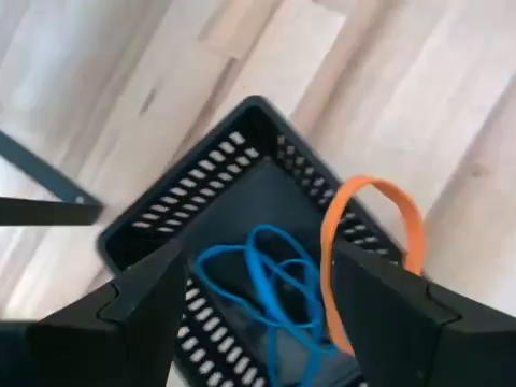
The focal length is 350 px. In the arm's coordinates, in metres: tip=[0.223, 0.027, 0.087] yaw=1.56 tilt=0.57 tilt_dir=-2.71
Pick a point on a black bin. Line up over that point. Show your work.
Black bin: at (251, 178)
Where the gripper would land: (290, 255)
Gap right in the picture ~ -0.021 m
Gap up in the picture ~ 0.046 m
Picture right, in the arm's axes = (cos(yaw), sin(yaw)) = (cos(1.56), sin(1.56)) = (0.011, 1.000)
Picture up, in the arm's axes = (-sin(yaw), cos(yaw)) = (-1.000, 0.011)
Move = gap right * picture right + gap up * picture up = -0.021 * (0.011, 1.000) + 0.046 * (-1.000, 0.011) = (-0.046, -0.020) m
Goal = tip + move = (0.223, 0.027) + (-0.046, -0.020) = (0.177, 0.007) m
Distance to move = sqrt((-0.046)**2 + (-0.020)**2) = 0.050 m
Lined up before moving (within 0.02 m)? 0.050 >= 0.02, so no
